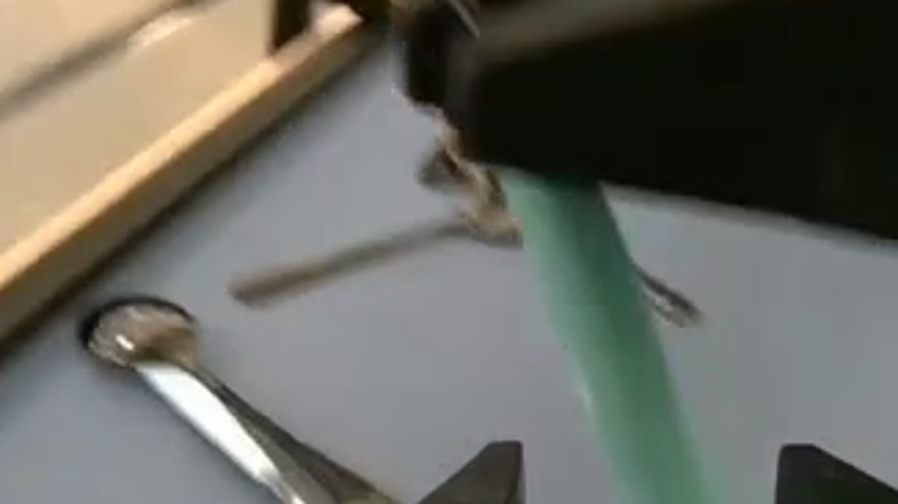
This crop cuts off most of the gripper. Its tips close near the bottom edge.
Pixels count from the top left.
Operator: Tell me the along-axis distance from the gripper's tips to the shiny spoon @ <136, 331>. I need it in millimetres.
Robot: 241 millimetres.
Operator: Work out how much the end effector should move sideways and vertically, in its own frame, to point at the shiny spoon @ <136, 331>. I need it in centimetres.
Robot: 18.9 centimetres to the left; 7.0 centimetres down.
